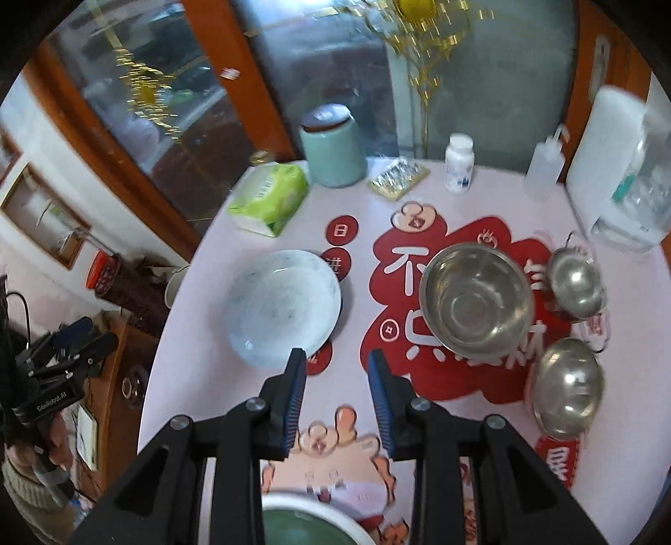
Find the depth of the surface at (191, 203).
About 88.5 centimeters
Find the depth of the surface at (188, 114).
About 48.3 centimeters
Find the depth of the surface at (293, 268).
About 39.2 centimeters
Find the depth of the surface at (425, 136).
About 44.1 centimeters
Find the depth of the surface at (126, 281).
About 94.4 centimeters
